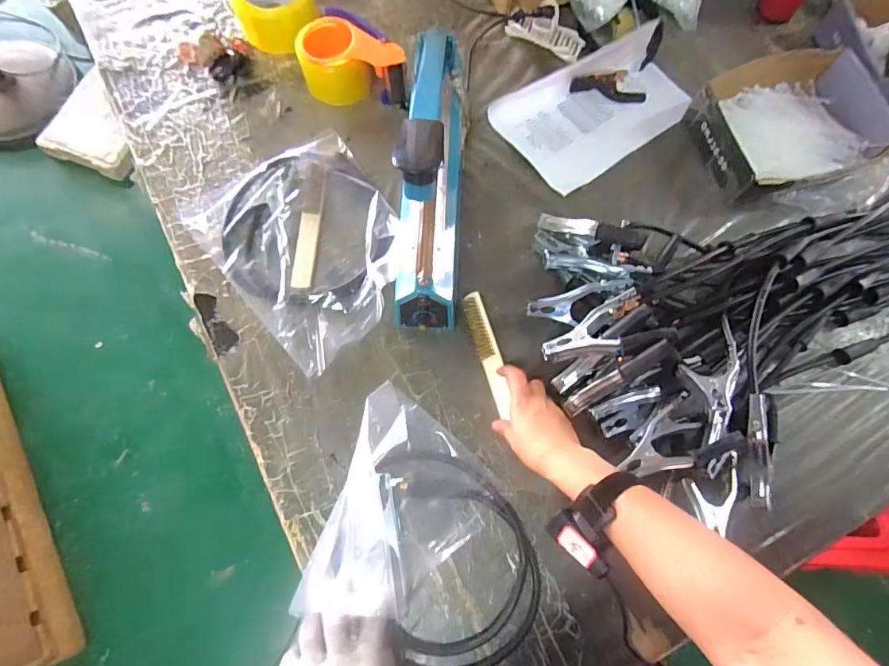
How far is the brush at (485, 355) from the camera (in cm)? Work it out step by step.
Edges: (467, 294), (510, 417)
Actual size across the view ≈ 16.4 cm
Apparent size = √((510 − 467)² + (417 − 294)²) = 130 px
Focal length ≈ 450 px
Depth = focal length × actual size / apparent size = 450 × 16.4 / 130 = 56.8 cm
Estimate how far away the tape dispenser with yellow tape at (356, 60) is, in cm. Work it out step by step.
Edges: (296, 57), (406, 57)
Actual size across the view ≈ 16.3 cm
Apparent size = 406 − 296 = 110 px
Depth = focal length × actual size / apparent size = 450 × 16.3 / 110 = 66.7 cm
